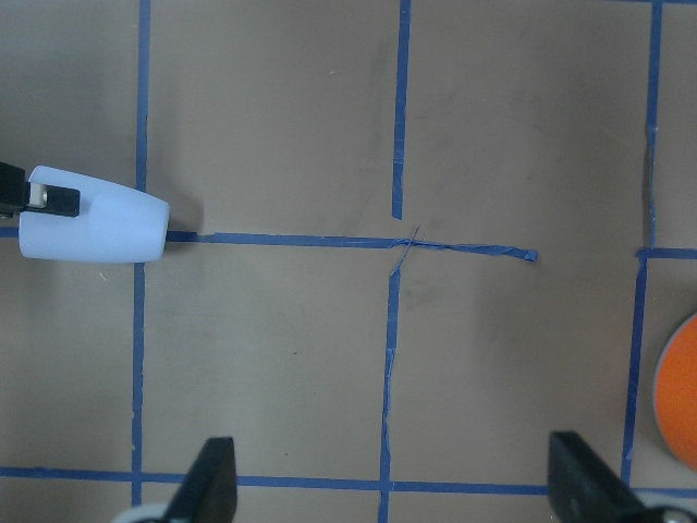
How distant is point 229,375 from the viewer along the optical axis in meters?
0.491

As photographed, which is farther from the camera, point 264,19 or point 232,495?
point 264,19

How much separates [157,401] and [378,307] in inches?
9.24

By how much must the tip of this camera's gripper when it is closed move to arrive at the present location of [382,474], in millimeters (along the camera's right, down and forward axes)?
(20, 150, 337)

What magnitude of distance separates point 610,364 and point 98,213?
48.5 cm

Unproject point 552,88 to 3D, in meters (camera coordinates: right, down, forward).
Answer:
(0.189, -0.162, 0.471)

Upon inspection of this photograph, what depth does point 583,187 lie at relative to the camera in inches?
18.78

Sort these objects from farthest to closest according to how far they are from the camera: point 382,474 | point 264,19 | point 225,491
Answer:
1. point 382,474
2. point 264,19
3. point 225,491

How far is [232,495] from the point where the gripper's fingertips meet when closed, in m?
0.049

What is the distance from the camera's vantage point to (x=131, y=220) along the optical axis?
0.422 metres

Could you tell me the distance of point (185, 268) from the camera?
48.5cm

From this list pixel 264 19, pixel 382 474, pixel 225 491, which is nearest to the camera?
pixel 225 491

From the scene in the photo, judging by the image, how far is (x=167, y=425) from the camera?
0.495 meters

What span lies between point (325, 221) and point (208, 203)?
4.40 inches

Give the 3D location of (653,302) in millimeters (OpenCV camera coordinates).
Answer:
(292, 38, 485)

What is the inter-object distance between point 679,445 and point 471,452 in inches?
7.65

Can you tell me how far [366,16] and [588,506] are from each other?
1.478 ft

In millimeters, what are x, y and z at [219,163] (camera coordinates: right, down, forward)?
(-123, -93, 477)

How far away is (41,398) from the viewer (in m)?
0.495

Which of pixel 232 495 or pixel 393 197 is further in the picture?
pixel 393 197

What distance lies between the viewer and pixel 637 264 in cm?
48.2

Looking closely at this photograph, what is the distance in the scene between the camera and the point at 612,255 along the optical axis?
1.580ft

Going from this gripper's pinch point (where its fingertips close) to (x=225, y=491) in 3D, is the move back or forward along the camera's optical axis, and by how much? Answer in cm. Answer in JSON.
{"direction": "back", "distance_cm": 2.5}

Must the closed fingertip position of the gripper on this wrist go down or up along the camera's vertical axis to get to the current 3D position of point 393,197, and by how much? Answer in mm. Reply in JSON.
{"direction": "up", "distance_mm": 119}

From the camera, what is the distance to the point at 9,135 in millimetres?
476

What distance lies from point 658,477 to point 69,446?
1.914ft

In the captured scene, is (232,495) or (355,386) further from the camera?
(355,386)
